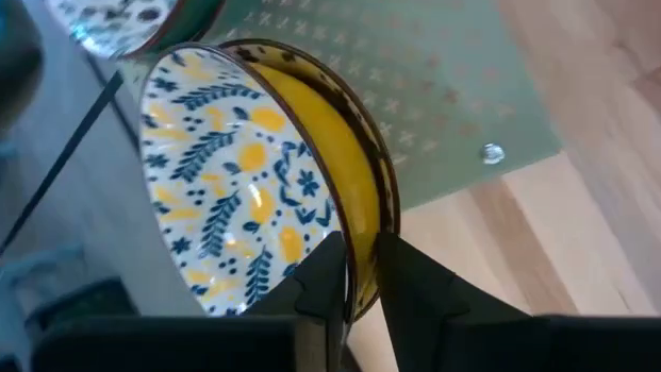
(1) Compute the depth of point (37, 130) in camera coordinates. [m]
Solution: ~2.35m
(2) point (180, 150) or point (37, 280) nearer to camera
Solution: point (180, 150)
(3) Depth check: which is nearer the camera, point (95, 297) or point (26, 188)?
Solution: point (95, 297)
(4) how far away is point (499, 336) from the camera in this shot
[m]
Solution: ~0.04m
